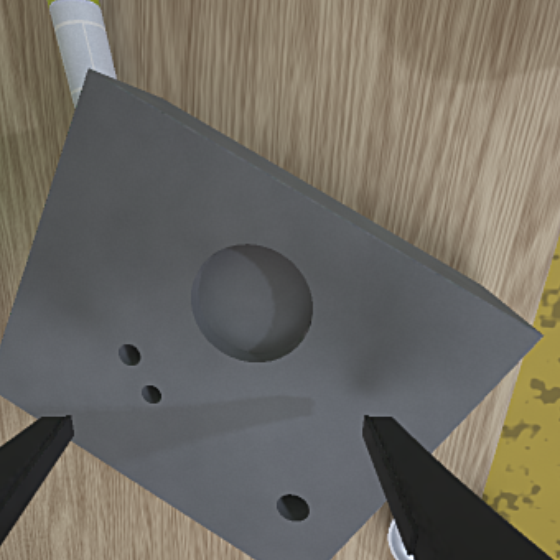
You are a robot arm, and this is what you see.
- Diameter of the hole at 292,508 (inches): 0.5in
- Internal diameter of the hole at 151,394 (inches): 0.3in
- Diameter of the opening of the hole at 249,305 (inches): 1.6in
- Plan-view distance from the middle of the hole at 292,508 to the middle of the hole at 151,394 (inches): 2.6in
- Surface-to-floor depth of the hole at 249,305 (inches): 0.3in
